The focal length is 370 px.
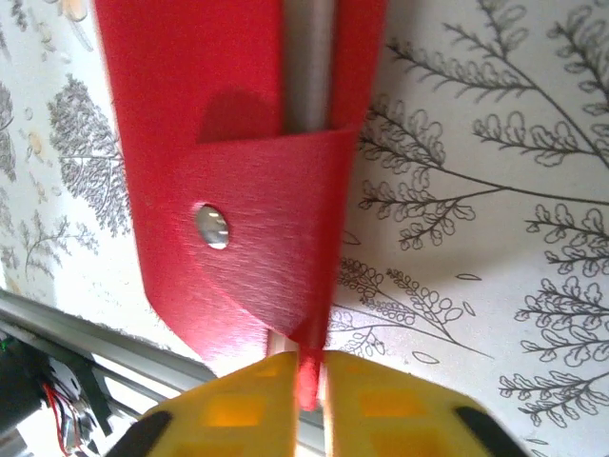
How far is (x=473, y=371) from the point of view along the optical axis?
3.45 inches

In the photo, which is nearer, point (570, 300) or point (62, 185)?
point (570, 300)

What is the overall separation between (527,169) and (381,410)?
0.174 feet

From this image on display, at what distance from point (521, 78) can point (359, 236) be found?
1.82 inches

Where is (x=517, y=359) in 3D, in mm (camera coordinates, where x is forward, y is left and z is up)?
(80, -46, -29)

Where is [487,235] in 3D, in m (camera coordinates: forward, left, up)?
(0.074, -0.036, -0.001)

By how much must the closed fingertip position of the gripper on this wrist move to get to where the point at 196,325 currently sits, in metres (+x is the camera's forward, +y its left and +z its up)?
(0.021, 0.035, 0.006)

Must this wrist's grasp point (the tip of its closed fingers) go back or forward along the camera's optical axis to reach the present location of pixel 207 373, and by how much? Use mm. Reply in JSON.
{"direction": "forward", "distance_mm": 72}

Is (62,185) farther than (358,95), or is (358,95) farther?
(62,185)

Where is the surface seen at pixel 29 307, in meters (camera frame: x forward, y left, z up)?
(0.280, 0.212, -0.060)

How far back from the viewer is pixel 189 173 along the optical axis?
0.275ft

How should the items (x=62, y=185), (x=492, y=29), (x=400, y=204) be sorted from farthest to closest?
(x=62, y=185), (x=400, y=204), (x=492, y=29)

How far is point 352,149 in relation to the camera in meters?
0.068

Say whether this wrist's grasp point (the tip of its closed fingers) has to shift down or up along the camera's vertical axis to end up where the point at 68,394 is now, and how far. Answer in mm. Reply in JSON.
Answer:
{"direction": "down", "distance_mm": 88}

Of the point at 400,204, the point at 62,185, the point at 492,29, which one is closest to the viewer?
the point at 492,29

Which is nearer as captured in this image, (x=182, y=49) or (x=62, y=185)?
(x=182, y=49)

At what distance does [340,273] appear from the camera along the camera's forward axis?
0.324ft

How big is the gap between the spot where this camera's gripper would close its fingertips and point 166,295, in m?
0.054

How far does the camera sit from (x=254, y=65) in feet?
0.216

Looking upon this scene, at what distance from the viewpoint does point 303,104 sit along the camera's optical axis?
6.6cm

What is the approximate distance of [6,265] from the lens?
0.872 feet

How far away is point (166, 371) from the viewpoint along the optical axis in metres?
0.187

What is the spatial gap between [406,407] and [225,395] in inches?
1.36

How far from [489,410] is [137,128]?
11.2 cm

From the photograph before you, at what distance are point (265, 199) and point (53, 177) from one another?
0.483 ft

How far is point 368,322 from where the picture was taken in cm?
10.0

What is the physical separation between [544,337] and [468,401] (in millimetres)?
24
